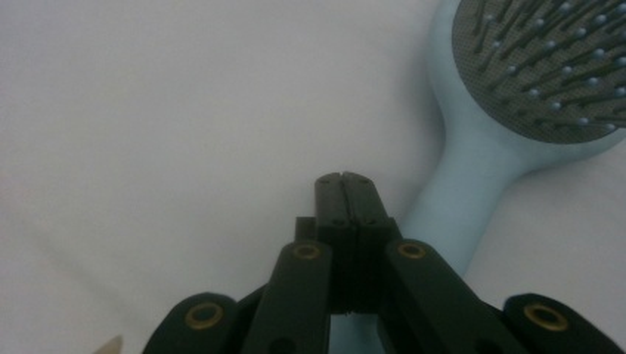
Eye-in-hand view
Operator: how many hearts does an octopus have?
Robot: An octopus has three hearts.
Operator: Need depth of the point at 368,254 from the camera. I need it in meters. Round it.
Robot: 0.08
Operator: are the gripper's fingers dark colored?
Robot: Yes, the fingers are black.
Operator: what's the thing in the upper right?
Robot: a hairbrush
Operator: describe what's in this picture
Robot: A black gripper is over a light blue hairbrush lying on a plain whitish surface.
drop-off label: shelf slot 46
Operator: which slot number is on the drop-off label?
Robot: The label says slot 46.
